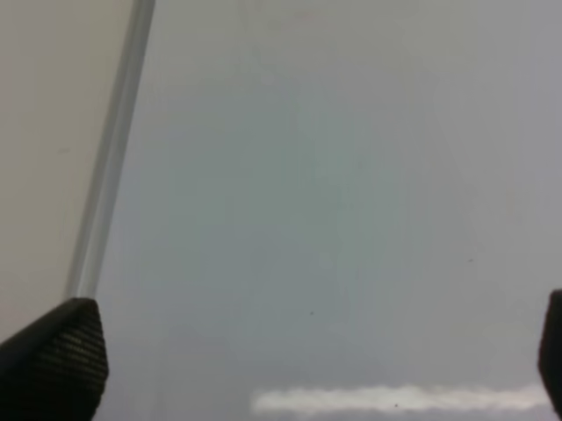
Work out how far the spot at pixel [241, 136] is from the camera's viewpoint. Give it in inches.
about 18.0in
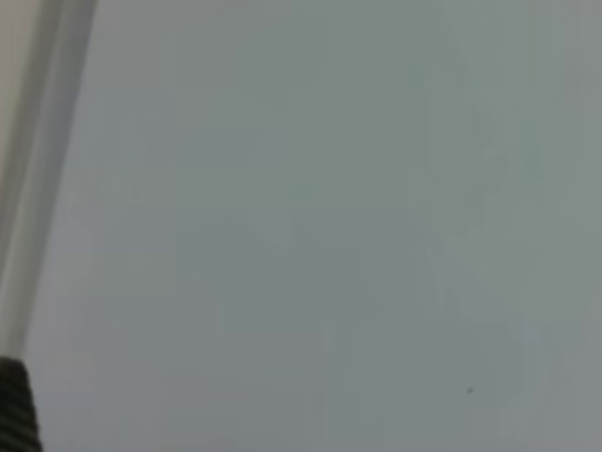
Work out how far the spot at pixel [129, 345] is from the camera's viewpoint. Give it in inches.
about 15.7in
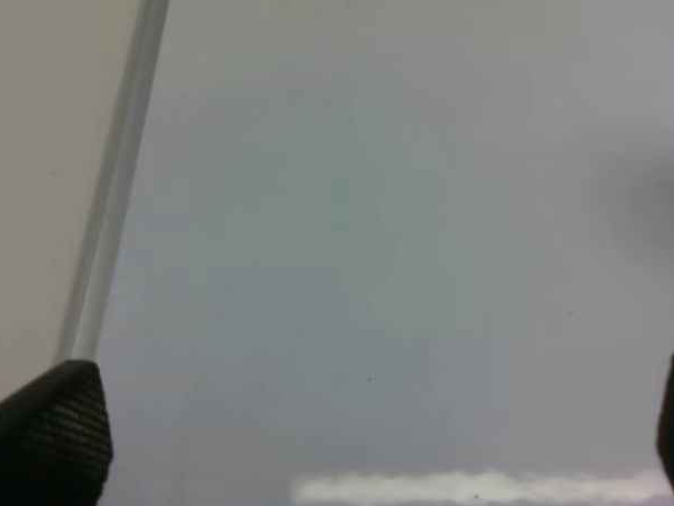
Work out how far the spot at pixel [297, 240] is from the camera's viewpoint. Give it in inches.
about 16.8in
